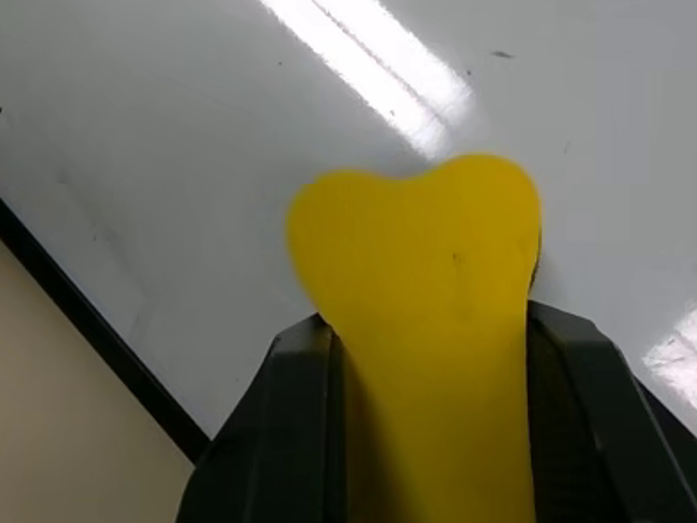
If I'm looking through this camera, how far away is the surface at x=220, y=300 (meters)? 0.116 m from the camera.
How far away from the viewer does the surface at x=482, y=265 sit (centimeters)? Maybe 8.9 cm.
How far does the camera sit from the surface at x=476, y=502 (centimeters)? About 8.6 cm from the camera.
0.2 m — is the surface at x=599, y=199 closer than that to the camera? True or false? true
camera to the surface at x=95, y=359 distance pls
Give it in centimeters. 11.7 cm.
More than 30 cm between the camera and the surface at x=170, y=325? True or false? false
